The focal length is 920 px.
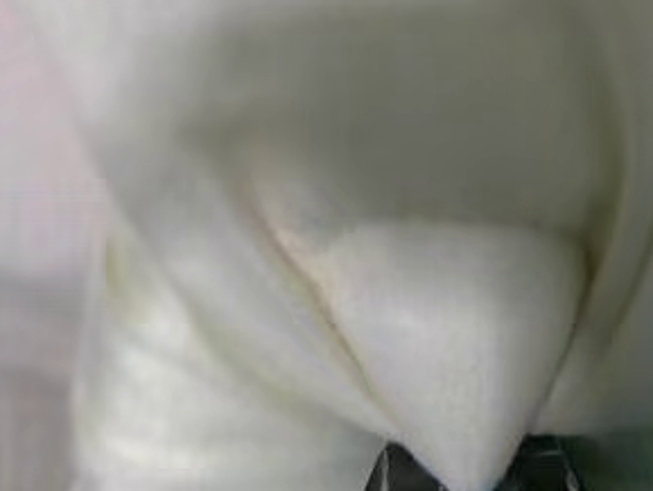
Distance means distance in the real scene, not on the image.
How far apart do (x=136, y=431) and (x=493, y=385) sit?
46 mm

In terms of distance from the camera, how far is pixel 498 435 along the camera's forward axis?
0.272 feet

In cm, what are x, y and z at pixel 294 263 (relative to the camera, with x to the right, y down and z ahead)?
(-0.3, 0.2, 8.8)

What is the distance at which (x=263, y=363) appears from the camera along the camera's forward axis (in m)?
0.10

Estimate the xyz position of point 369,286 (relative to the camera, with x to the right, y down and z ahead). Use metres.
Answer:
(0.004, 0.004, 0.085)

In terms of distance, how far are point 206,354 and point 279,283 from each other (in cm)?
1.6

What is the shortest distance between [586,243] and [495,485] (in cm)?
2.3

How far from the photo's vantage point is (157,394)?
4.26 inches

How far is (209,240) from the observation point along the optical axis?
90 millimetres

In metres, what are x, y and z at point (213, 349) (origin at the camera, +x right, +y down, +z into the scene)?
(-0.012, 0.011, 0.099)

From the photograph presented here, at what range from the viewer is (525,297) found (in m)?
0.08

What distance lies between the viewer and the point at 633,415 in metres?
0.08

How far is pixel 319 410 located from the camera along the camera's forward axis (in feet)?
0.31

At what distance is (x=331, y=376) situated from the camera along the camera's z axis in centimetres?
9.0

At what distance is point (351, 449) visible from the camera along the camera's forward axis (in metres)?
0.09
